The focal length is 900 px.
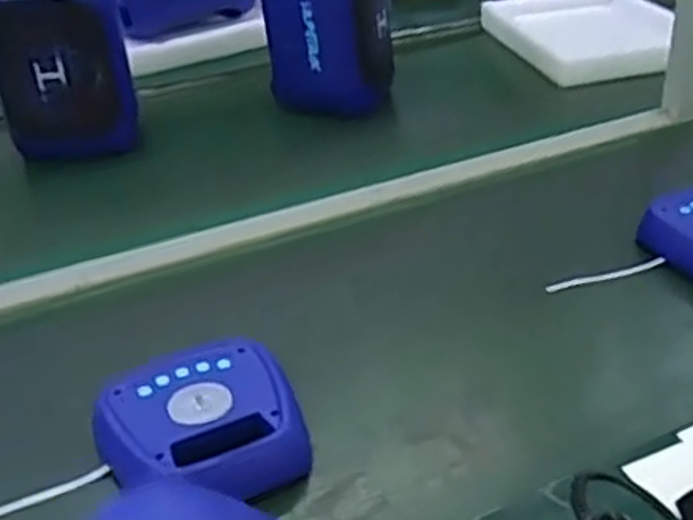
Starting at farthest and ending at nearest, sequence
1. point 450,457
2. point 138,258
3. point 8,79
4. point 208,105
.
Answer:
1. point 208,105
2. point 8,79
3. point 138,258
4. point 450,457

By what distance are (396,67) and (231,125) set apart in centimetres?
27.5

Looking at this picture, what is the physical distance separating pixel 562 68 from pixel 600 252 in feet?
0.927

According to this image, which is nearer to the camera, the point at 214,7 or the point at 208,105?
the point at 208,105

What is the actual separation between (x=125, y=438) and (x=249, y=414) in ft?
0.319

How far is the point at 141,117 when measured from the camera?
1.353 metres

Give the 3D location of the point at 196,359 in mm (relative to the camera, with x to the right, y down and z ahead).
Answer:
(-131, 89, 810)

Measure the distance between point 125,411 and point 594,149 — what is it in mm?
812

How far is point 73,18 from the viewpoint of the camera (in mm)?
1203

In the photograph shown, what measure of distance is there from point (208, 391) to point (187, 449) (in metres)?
0.066

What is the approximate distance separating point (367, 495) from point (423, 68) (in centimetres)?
88.6

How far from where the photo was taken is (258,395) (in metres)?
0.758

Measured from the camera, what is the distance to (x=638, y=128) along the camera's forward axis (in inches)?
49.57

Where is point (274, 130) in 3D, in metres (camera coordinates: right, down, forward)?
(-0.110, -0.202, 1.441)

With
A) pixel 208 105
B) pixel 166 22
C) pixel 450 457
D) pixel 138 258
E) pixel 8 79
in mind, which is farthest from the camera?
pixel 166 22

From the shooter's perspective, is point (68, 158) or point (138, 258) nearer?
point (138, 258)

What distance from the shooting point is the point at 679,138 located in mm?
1389

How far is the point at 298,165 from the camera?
4.783 feet

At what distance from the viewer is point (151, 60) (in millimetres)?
1466

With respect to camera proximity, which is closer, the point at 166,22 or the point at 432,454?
the point at 432,454

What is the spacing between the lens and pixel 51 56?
1.210 meters

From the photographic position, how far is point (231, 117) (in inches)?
55.80

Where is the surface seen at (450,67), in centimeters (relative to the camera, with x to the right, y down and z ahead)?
(16.5, -30.4, 143.5)
